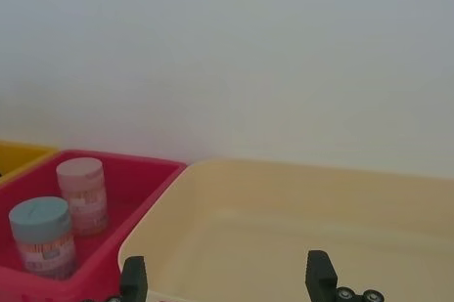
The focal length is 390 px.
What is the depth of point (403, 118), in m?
0.399
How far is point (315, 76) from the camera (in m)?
0.408
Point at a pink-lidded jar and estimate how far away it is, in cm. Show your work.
Position in the image: (79, 176)
Opposite edges: (77, 159), (90, 234)
Span in the image = sqrt((90 - 77)^2 + (234 - 159)^2) = 76 px
Real span: about 8.7 cm
Distance = focal length * real span / span in the image = 390 * 8.7 / 76 = 44.6 cm
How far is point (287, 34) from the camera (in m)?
0.398
